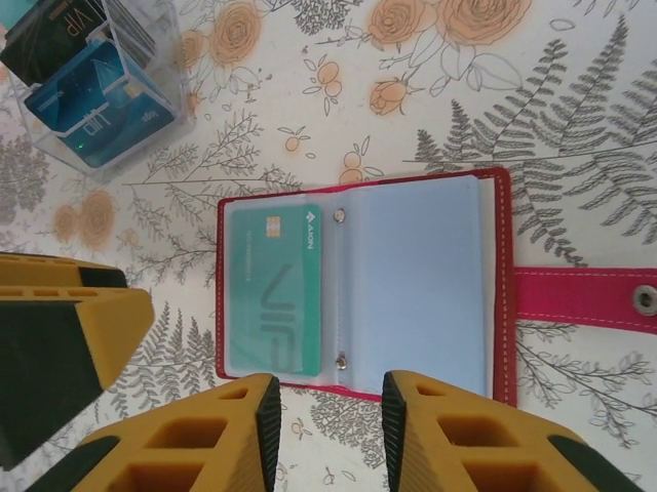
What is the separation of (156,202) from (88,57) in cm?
9.4

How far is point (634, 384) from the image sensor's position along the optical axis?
0.148 m

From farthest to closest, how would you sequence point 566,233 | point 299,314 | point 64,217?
point 64,217
point 299,314
point 566,233

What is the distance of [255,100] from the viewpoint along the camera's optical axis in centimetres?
23.9

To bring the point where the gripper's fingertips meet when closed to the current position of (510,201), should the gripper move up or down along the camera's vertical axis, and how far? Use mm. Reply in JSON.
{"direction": "up", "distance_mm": 53}

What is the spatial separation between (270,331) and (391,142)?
0.368 ft

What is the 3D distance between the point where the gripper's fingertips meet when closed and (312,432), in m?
0.133

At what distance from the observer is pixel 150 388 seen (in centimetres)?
26.9

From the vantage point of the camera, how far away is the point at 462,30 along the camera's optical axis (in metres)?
0.184

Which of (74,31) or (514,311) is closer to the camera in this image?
(514,311)

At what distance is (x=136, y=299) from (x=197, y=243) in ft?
0.307

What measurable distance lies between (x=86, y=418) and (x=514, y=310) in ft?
1.011

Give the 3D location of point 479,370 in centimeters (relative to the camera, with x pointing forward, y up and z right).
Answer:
(16.8, -5.2, 6.3)

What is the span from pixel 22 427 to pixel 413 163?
0.595 ft

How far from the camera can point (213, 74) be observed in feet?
0.843

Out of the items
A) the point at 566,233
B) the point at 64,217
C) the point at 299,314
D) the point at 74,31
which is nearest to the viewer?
the point at 566,233

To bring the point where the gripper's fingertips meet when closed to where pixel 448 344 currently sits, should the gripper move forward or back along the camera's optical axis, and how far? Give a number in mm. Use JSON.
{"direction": "forward", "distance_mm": 81}

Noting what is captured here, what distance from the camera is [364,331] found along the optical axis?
0.191 metres

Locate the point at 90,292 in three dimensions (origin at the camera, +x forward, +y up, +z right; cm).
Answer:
(15.7, -1.9, -9.3)

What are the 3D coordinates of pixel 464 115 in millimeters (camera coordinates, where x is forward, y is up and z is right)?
(182, 59, 61)

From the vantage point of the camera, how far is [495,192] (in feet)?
0.565

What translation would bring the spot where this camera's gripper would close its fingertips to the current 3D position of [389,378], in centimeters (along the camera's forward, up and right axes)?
(-0.7, 0.5, 1.2)

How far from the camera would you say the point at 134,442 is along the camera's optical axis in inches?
2.46

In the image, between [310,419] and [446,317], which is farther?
[310,419]

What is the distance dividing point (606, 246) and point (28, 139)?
1.450 ft

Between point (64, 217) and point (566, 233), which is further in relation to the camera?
point (64, 217)

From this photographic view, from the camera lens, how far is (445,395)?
0.254 feet
